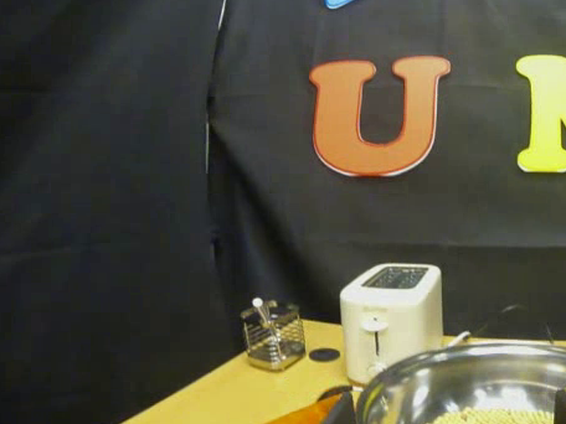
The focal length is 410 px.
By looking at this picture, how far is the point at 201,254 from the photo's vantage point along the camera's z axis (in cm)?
101.2

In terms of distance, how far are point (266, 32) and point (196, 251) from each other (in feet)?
2.230

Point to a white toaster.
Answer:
[391, 316]

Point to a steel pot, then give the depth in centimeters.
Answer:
(499, 397), 36.1 centimeters

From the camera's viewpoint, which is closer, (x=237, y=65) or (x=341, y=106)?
(x=341, y=106)

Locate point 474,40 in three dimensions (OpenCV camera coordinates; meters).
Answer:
(0.417, -0.489, 0.802)

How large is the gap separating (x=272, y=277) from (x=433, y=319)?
0.489 m

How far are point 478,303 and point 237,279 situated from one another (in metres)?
0.623

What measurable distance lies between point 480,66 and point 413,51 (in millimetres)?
173

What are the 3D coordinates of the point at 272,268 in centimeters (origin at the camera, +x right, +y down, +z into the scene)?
(-3.1, 15.9, 101.2)

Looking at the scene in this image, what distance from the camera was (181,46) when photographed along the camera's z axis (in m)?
0.984

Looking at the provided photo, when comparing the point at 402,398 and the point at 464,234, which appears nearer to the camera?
the point at 402,398

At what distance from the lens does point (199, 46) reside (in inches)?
39.97

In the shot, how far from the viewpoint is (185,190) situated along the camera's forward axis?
3.275ft

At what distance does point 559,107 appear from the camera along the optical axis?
2.312 feet

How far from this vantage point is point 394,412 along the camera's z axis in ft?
1.144

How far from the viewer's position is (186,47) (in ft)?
3.259

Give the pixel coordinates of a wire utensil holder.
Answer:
(273, 334)

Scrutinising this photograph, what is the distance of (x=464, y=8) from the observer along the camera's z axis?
2.669 ft

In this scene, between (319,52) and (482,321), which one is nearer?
(482,321)
